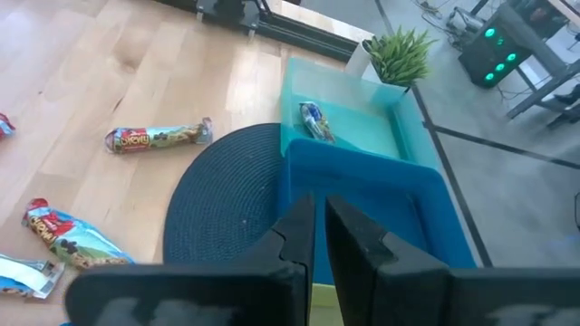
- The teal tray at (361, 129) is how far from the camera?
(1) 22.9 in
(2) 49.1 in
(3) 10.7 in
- 1
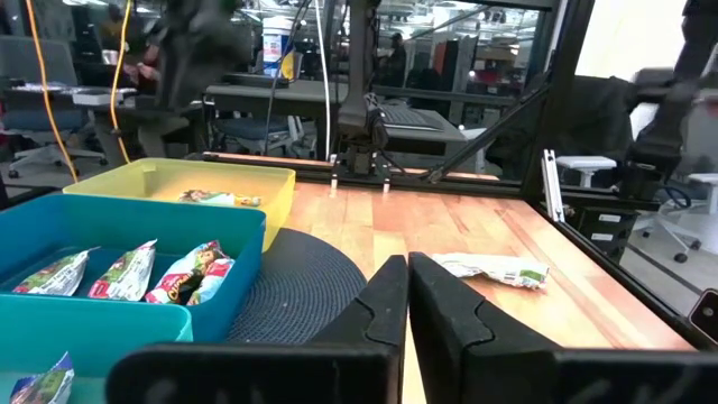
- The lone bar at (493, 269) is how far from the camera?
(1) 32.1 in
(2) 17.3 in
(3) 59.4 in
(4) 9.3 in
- 2
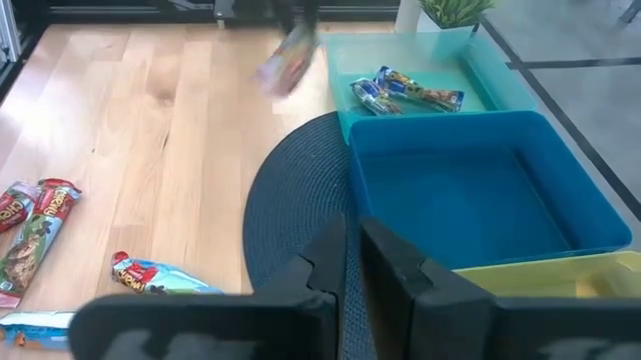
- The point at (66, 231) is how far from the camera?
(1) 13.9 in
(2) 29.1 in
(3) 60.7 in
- 1
